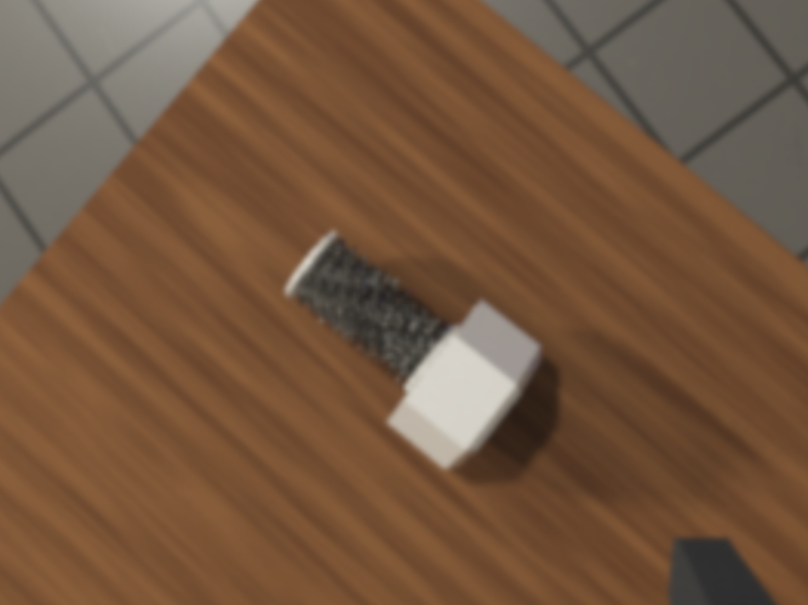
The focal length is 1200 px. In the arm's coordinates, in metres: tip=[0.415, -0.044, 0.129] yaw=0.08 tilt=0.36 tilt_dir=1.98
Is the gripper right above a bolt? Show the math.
Bolt: pixel (440, 363)
Where the gripper would land: (414, 374)
Error right in the image ≈ 0.009 m
Error up in the image ≈ 0.006 m
Image right, in the arm's axes = (cos(yaw), sin(yaw)) = (cos(0.08), sin(0.08)) = (0.997, 0.080)
Image up, in the arm's axes = (-sin(yaw), cos(yaw)) = (-0.080, 0.997)
Move = error right · image right + error up · image up = 0.009 · (0.997, 0.080) + 0.006 · (-0.080, 0.997) = (0.008, 0.007) m
New position = tip + move = (0.415, -0.044) + (0.008, 0.007) = (0.423, -0.037) m
Length of the move = √(0.008² + 0.007²) = 0.011 m
Lined up (within 0.02 m)? 0.011 < 0.02, so yes
